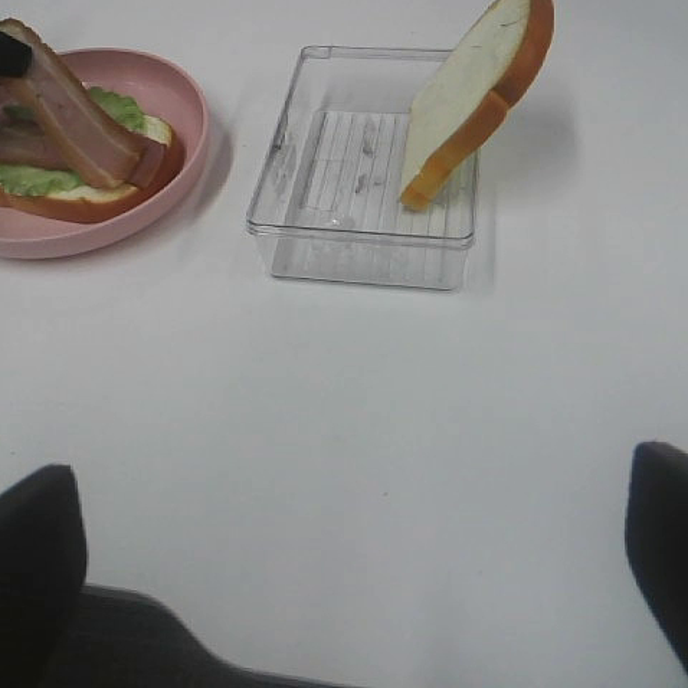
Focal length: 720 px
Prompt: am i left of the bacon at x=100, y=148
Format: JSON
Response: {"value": false}

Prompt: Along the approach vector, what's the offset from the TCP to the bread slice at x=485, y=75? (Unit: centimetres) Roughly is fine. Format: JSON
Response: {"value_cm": 34}

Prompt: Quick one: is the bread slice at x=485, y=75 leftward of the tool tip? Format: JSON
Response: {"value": false}

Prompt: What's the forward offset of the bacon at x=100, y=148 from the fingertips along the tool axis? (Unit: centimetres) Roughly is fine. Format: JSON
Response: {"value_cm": 38}

